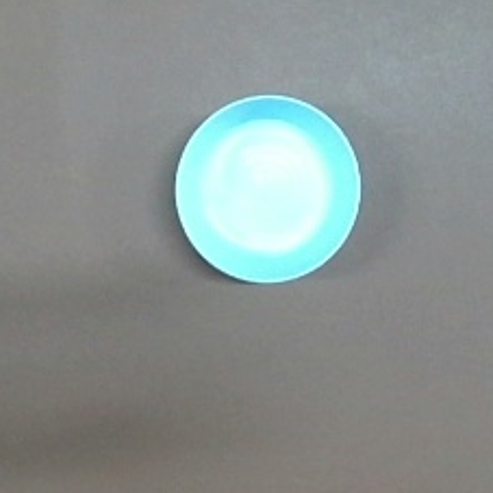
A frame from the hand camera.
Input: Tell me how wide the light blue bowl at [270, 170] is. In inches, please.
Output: 4.8
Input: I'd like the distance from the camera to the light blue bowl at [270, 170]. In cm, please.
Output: 57.4
